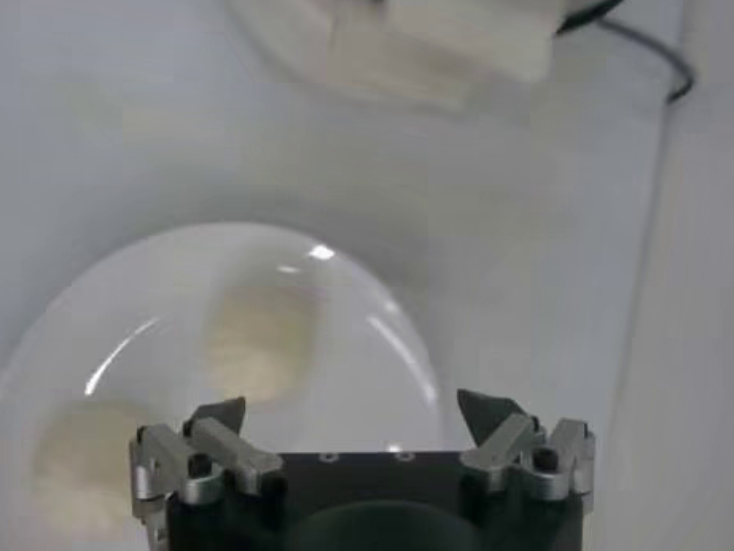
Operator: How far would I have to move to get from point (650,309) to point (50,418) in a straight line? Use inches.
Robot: Approximately 19.8 in.
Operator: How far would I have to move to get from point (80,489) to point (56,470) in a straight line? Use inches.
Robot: Approximately 0.8 in.
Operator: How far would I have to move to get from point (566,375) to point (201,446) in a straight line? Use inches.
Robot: Approximately 15.7 in.
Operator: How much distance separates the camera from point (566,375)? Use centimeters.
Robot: Approximately 48.5 cm.
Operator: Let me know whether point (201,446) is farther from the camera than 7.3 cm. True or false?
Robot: True.
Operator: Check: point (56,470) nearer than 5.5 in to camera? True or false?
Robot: False.
